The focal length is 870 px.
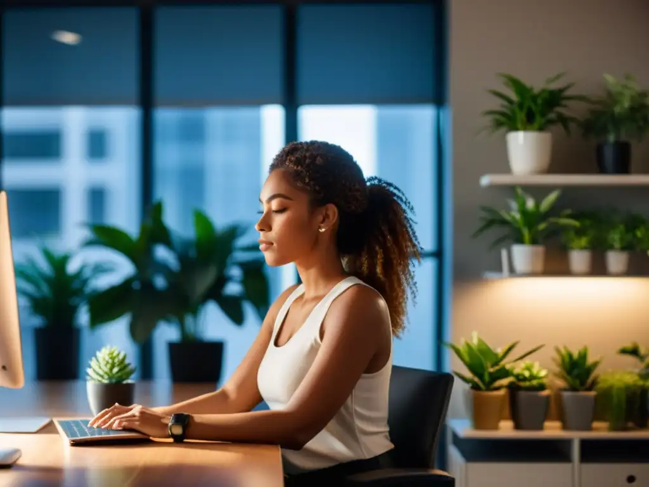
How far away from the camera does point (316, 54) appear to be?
444 cm

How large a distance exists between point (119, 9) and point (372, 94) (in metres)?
1.36

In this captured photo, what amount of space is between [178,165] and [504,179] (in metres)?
1.72

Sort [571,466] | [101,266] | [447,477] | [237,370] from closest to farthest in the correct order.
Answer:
[447,477] → [237,370] → [571,466] → [101,266]

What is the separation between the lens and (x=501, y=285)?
3979mm

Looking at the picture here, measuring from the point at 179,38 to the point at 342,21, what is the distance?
2.75 feet

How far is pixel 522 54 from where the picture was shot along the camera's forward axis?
397 cm

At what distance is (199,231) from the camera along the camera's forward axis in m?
3.88

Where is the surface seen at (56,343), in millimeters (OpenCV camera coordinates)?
(-1214, 452, 3955)

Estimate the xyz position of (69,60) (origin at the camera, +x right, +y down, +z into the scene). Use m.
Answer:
(-1.31, -0.94, 4.50)

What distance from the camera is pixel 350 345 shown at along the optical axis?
1.85 meters

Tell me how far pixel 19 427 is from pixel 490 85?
2.72 meters

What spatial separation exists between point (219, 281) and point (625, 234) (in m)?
1.76

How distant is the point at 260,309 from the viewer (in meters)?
3.86

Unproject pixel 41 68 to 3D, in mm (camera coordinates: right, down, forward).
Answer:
(-1454, -897, 4492)

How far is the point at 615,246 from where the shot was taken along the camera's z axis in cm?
370

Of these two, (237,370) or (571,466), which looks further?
(571,466)

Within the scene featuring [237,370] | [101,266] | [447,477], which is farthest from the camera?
[101,266]

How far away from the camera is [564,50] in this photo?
13.0ft

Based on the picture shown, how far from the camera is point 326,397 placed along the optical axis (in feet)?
5.90

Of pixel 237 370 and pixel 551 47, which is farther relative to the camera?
pixel 551 47

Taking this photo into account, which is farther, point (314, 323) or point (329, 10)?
point (329, 10)

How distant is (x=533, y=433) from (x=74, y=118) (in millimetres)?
2729
